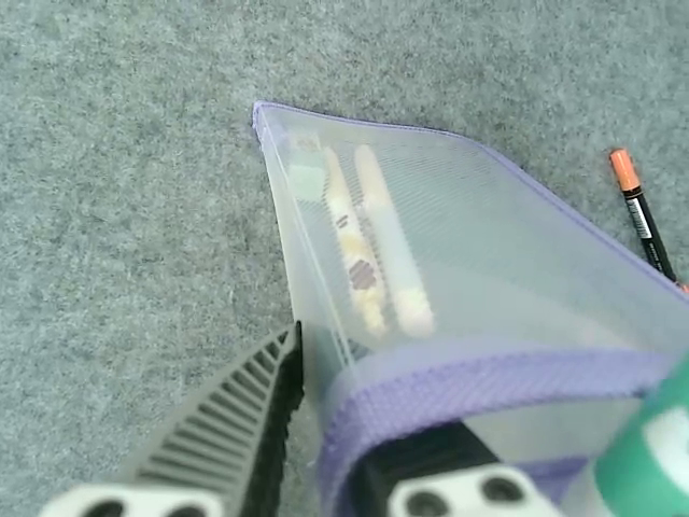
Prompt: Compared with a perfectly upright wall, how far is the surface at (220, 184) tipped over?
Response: 90 degrees.

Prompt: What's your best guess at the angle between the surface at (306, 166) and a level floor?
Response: 47 degrees.

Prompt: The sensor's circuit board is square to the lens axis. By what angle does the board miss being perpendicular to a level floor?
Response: 76 degrees.

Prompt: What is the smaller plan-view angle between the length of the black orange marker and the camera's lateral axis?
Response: 63 degrees.

